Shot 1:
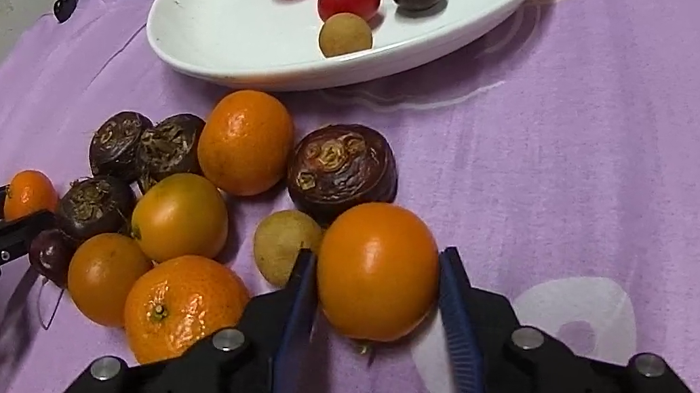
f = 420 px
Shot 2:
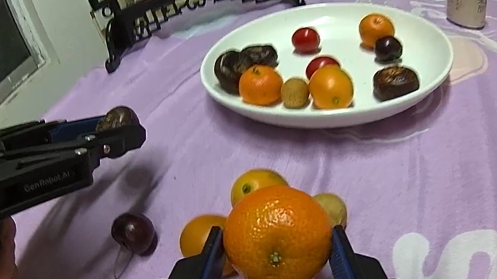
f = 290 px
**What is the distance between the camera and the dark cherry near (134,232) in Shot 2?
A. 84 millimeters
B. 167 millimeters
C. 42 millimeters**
B

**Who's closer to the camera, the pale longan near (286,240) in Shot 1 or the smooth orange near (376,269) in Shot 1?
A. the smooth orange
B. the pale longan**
A

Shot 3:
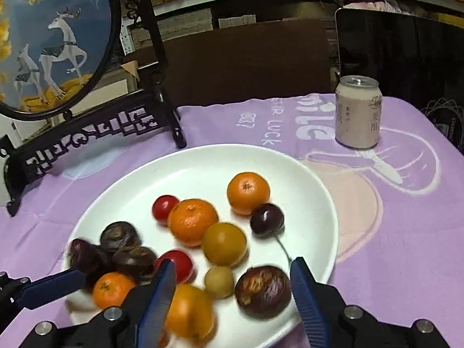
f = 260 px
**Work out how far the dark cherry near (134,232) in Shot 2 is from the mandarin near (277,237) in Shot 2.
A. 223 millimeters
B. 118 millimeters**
B

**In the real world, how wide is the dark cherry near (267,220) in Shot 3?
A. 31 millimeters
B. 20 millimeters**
A

